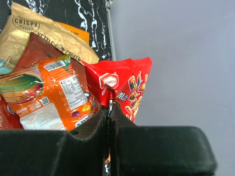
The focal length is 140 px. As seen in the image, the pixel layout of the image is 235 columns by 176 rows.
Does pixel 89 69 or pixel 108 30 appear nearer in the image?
pixel 89 69

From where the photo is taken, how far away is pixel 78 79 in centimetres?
28.6

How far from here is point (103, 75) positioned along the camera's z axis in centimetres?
12.2

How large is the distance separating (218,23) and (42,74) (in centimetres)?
38.4

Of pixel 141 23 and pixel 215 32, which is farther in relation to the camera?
pixel 141 23

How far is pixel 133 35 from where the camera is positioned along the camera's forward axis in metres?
0.485

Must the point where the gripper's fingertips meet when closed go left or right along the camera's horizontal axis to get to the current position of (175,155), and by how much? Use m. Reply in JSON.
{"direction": "right", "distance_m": 0.020}

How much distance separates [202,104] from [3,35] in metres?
0.441

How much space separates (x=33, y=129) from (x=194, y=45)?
1.282 feet

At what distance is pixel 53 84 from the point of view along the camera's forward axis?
0.821 ft

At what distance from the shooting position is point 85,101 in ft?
0.958

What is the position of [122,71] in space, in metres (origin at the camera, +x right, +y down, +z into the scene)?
(0.004, -0.017, 0.137)

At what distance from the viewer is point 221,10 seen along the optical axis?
0.318 metres

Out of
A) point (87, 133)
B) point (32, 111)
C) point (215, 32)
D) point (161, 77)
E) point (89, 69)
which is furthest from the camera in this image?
point (161, 77)

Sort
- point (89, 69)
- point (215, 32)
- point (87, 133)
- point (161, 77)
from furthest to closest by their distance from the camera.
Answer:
point (161, 77), point (215, 32), point (89, 69), point (87, 133)

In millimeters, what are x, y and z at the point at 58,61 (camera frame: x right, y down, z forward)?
(-110, -53, 267)

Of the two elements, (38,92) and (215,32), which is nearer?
(38,92)

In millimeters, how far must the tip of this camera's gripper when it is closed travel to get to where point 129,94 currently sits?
25

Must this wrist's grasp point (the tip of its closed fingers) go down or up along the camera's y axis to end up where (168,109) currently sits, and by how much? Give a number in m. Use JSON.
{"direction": "down", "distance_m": 0.040}

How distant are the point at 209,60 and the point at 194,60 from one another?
0.109 feet

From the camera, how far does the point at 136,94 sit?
16.4 centimetres

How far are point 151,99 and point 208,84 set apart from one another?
0.158 m

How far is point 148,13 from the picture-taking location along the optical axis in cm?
44.7

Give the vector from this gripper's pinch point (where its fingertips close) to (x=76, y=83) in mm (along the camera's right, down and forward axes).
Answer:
(-71, -29, 129)

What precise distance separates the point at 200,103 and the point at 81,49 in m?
0.319

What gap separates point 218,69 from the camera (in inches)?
12.67

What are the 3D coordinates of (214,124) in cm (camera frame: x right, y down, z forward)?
(22.2, 8.1, 33.0)
